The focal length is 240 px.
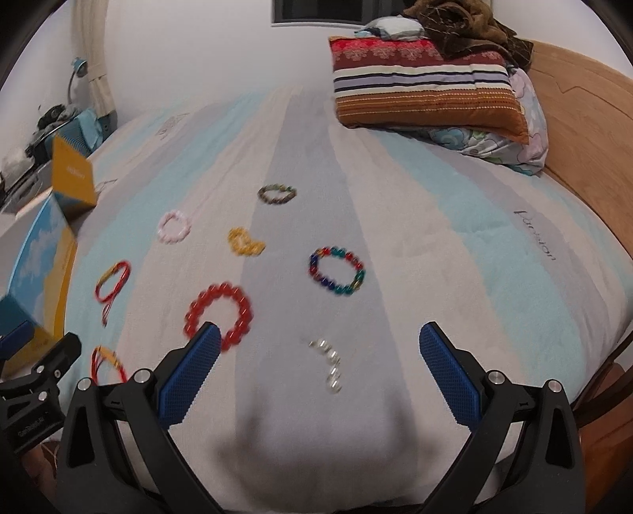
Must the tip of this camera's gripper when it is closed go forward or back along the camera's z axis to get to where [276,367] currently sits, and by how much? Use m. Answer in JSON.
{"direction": "forward", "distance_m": 0.065}

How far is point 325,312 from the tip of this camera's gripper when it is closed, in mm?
108

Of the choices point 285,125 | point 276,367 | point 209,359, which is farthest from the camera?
point 285,125

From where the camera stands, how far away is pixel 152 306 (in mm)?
222

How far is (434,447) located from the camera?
0.458 feet

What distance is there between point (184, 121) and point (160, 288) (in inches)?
37.10

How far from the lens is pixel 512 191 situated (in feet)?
1.49

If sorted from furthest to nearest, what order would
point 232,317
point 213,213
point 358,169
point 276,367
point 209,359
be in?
1. point 358,169
2. point 213,213
3. point 232,317
4. point 276,367
5. point 209,359

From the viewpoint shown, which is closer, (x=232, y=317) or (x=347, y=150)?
(x=232, y=317)

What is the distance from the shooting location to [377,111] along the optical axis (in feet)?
2.21

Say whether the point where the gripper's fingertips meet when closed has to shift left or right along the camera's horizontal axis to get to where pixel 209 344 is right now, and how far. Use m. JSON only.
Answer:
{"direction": "left", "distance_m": 0.053}

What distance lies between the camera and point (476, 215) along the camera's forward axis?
1.195ft

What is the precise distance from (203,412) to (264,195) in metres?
0.32

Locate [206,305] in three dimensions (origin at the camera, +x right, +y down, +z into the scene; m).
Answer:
(-0.122, 0.051, 0.232)

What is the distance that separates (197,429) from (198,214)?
0.987 feet

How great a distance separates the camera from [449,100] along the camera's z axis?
0.55m

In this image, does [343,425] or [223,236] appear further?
[223,236]

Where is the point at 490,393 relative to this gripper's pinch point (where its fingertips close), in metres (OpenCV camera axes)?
(0.054, 0.008, -0.072)

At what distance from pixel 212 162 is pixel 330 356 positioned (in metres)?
0.51

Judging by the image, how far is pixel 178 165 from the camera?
50.8cm

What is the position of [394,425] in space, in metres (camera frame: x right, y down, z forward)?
(0.058, 0.137, 0.158)

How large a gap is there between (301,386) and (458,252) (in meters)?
0.26

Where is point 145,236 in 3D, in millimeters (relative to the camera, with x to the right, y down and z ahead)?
(-274, -32, 302)

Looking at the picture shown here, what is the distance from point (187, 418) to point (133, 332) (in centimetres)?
11.7

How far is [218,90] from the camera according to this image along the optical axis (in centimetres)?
92.9

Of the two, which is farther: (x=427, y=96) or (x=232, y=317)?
(x=427, y=96)

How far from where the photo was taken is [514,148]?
21.19 inches
